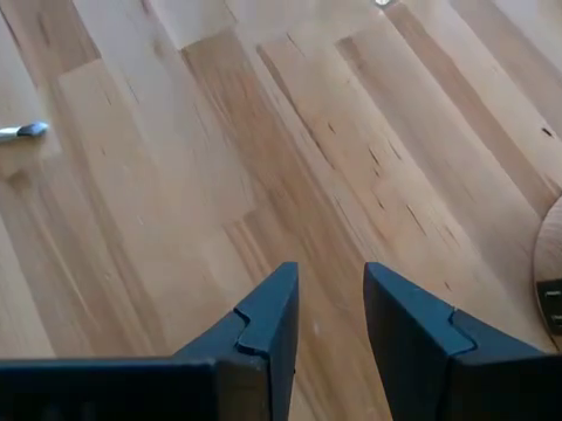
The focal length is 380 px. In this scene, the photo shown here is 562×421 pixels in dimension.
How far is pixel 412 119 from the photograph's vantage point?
23.1 centimetres

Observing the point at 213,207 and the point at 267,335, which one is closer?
the point at 267,335

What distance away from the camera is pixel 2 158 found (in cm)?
23.0

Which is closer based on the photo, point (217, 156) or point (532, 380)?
point (532, 380)

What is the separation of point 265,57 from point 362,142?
8.3cm

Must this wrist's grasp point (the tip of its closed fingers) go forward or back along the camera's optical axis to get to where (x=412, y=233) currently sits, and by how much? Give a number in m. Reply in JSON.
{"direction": "forward", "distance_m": 0.104}

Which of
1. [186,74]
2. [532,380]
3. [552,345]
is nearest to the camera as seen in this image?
[532,380]

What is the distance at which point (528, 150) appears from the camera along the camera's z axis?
22.4 centimetres

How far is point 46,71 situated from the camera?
9.66 inches

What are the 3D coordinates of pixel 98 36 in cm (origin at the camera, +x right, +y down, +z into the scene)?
(-11.7, -11.2, 25.2)

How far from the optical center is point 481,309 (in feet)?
0.654

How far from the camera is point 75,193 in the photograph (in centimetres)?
22.3

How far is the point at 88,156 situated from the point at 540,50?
0.961ft

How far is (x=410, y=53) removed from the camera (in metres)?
0.244

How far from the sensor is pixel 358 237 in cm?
21.2

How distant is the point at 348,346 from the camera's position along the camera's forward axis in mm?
196

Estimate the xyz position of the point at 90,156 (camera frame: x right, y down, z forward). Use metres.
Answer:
(-0.111, -0.032, 0.229)

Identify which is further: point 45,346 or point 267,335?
point 45,346

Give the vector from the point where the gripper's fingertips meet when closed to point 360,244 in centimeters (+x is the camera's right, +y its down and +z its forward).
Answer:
(2.7, 0.0, 10.3)

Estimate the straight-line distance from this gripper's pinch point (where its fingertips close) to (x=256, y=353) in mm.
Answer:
53

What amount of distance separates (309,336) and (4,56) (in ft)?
0.832

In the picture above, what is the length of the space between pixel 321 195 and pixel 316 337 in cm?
7.7

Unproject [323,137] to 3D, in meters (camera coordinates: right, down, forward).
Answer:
(0.026, -0.044, 0.229)

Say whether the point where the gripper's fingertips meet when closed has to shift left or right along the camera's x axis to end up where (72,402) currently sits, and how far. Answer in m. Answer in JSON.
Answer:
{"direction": "left", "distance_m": 0.037}

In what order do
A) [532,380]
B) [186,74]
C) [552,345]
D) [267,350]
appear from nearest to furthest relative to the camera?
[532,380] → [267,350] → [552,345] → [186,74]

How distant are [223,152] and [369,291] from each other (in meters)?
0.152

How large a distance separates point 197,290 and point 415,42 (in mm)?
206
